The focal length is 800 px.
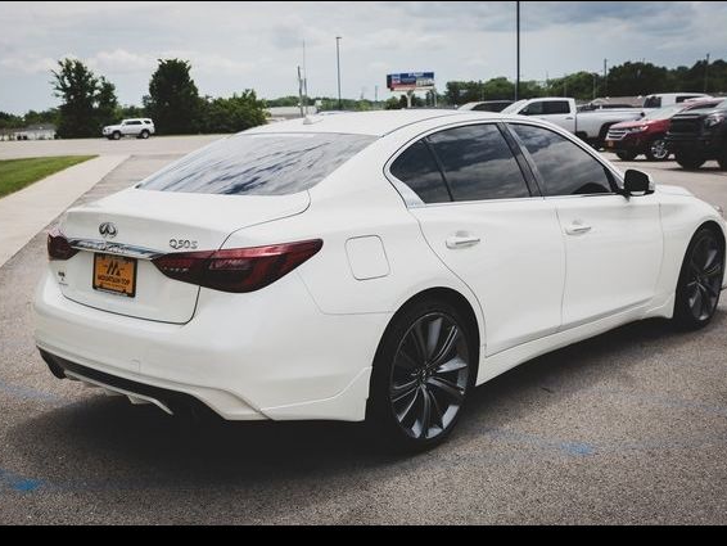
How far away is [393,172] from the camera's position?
383cm

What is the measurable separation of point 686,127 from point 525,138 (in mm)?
16971

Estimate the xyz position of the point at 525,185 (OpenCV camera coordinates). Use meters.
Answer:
(0.91, -0.49, 4.47)

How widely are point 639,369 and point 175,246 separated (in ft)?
10.4

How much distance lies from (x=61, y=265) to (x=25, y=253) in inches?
253

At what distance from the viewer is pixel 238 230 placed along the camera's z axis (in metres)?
3.21

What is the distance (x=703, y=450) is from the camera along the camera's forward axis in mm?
3810

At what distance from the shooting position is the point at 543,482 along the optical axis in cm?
350

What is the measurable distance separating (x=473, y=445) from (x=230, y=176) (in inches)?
70.1

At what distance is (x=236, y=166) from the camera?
13.3 ft

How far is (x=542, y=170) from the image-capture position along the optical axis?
4630 millimetres

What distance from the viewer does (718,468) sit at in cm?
361

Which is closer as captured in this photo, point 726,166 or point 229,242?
point 229,242

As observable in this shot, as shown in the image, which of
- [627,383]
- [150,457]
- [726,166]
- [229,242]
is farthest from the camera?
[726,166]

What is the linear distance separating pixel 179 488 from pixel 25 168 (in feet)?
76.5

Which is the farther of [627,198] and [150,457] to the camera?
[627,198]

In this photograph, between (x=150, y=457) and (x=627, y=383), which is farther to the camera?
(x=627, y=383)

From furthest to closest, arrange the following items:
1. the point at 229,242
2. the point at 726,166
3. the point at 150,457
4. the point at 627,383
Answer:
the point at 726,166
the point at 627,383
the point at 150,457
the point at 229,242

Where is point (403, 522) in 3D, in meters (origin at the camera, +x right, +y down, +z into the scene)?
(0.16, 0.98, 3.16)

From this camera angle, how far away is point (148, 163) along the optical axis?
28184mm

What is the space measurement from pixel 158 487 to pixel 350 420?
89 centimetres

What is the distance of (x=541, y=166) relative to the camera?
4.63m

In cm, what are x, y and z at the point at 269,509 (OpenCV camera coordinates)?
(-39, 97, 329)
